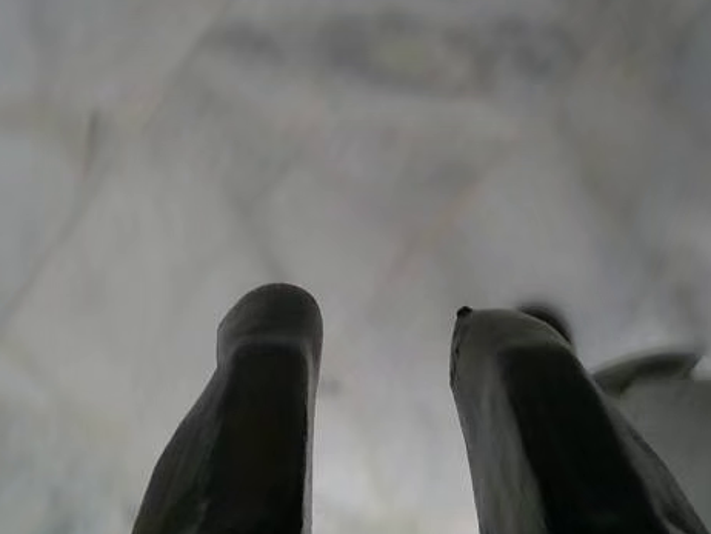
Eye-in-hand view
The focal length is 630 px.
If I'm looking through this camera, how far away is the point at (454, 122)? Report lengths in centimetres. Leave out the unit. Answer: 63.5
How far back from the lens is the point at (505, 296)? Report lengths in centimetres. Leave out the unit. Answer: 65.2
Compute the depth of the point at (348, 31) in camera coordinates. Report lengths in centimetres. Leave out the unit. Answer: 63.7
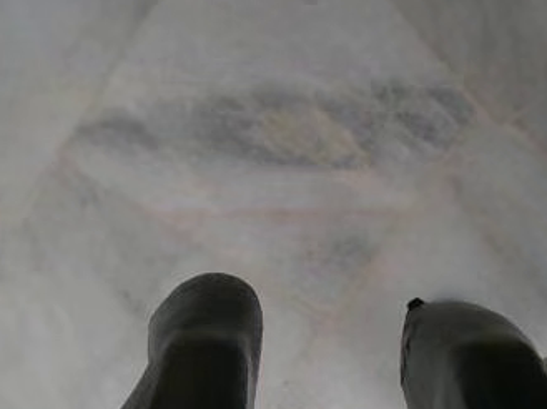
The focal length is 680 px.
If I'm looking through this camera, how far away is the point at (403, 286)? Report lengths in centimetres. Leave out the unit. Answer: 64.5
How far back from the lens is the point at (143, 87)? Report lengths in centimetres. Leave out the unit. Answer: 68.6
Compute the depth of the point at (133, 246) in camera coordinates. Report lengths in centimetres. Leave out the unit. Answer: 68.2
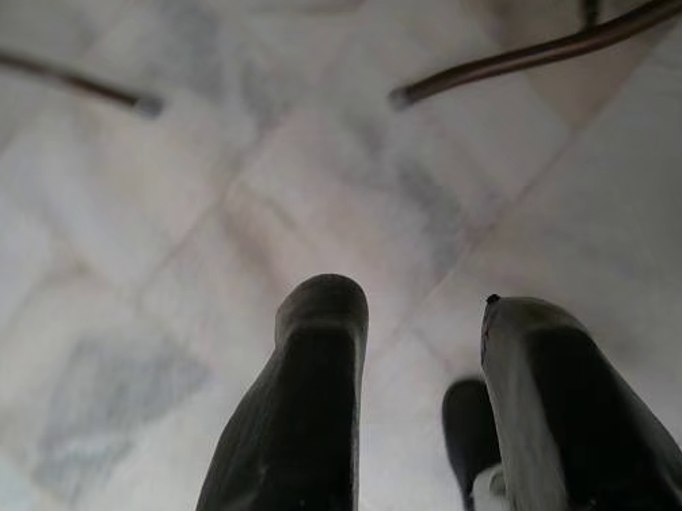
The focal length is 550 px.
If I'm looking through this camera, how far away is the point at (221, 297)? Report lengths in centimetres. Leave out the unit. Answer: 71.0
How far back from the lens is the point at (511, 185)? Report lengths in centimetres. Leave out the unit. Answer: 66.4
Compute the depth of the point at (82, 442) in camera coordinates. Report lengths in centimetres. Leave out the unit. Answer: 73.0
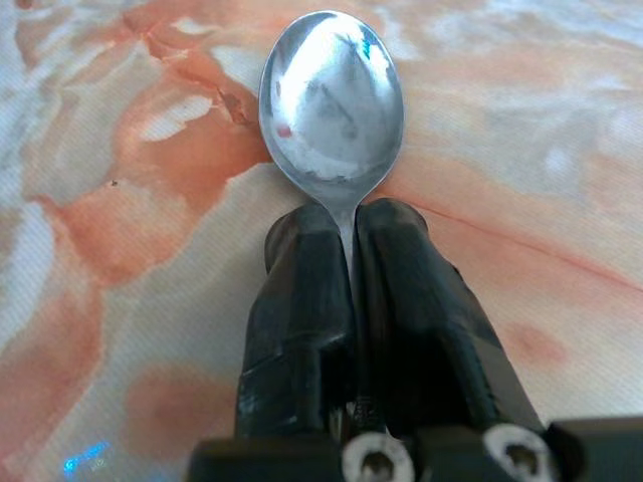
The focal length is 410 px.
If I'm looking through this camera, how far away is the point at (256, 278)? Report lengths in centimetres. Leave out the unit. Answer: 10.1
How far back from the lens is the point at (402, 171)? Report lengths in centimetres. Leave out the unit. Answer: 11.2
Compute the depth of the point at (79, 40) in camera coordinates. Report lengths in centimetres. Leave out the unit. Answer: 15.1
